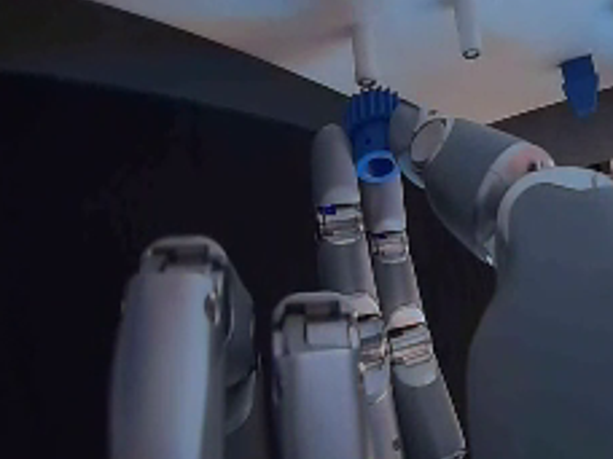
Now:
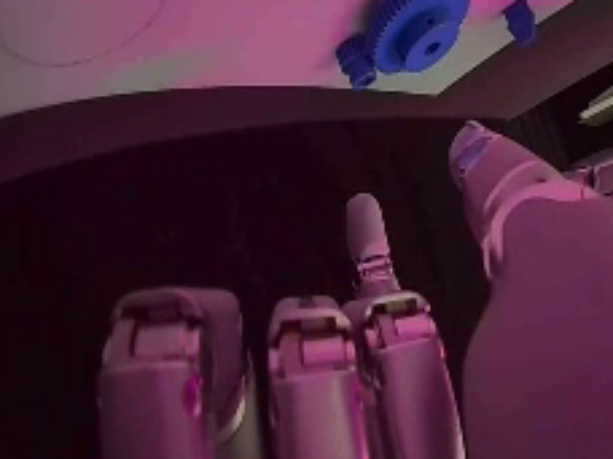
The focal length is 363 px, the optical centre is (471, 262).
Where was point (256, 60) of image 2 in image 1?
out of view
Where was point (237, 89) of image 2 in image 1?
[184, 32]
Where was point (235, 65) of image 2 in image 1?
out of view
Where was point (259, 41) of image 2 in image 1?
out of view
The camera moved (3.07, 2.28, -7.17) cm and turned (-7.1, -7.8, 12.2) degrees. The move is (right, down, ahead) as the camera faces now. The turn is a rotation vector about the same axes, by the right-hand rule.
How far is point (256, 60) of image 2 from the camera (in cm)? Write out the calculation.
Same point in image 1: out of view, so can't triangulate
Depth ≈ 16.1 cm
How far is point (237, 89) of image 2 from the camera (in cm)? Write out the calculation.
Same point in image 1: (184, 32)
Lens distortion: too large to triangulate
Depth ≈ 17.7 cm
